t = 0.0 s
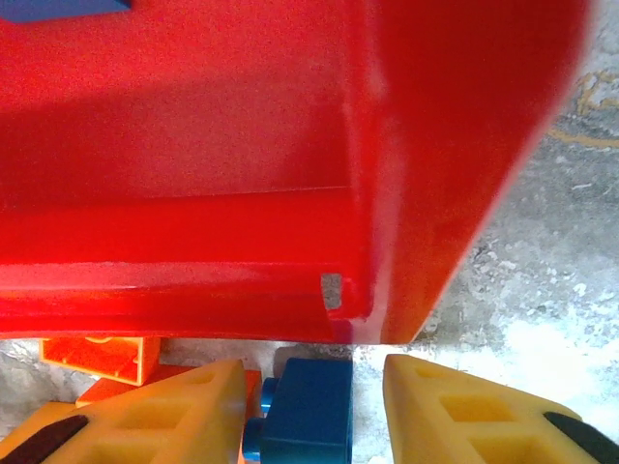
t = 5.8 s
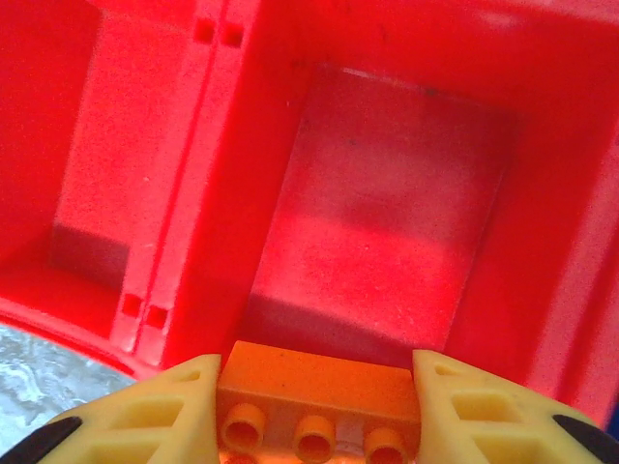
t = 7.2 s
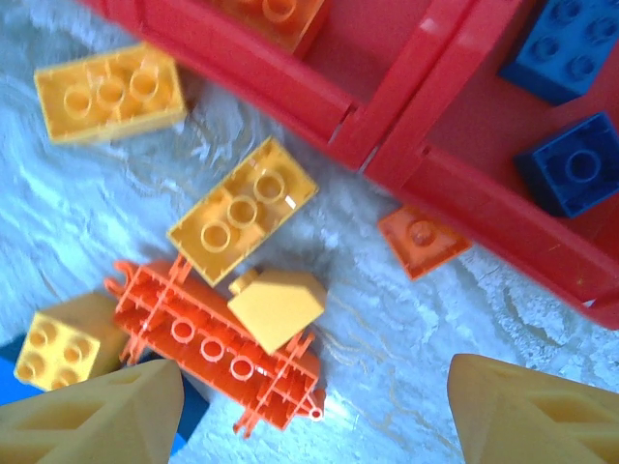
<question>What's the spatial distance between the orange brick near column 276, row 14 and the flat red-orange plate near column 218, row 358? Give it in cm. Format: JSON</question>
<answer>{"answer_cm": 15.0}</answer>
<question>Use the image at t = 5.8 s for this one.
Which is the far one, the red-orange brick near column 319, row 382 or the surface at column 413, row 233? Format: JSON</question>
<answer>{"answer": "surface at column 413, row 233"}</answer>
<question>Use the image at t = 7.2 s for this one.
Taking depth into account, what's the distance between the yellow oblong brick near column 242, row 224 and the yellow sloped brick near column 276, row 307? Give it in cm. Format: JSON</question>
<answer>{"answer_cm": 3.8}</answer>
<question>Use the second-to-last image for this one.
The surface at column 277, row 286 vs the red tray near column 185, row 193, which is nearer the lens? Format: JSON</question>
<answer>{"answer": "red tray near column 185, row 193"}</answer>
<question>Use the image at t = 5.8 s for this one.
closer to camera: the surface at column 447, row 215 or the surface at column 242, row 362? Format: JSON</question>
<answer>{"answer": "surface at column 242, row 362"}</answer>
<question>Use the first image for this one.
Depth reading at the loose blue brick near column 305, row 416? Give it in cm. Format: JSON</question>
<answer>{"answer_cm": 8.9}</answer>
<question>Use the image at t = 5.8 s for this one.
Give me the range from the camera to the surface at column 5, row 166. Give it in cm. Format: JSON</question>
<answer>{"answer_cm": 18.4}</answer>
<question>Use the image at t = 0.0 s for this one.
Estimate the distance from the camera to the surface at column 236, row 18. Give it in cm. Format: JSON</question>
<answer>{"answer_cm": 8.7}</answer>
